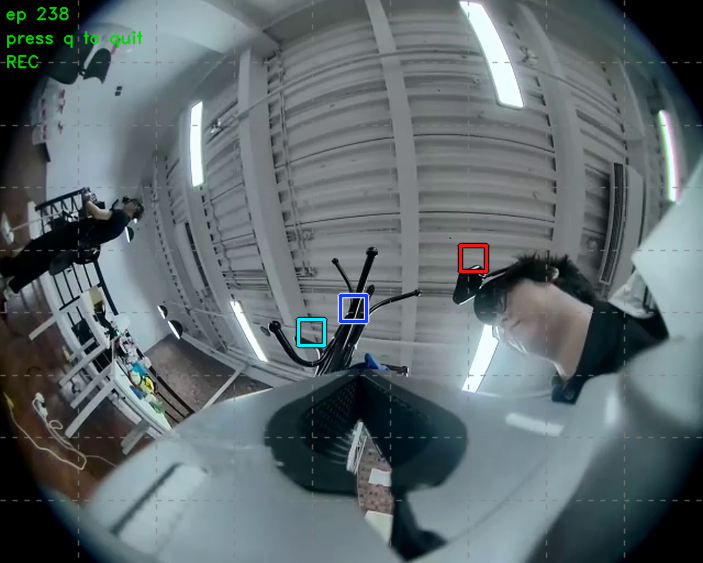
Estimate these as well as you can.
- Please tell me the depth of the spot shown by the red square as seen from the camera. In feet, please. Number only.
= 5.1
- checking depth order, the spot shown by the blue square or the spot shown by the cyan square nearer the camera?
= spot shown by the blue square
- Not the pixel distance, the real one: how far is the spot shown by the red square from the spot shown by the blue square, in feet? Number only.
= 5.8
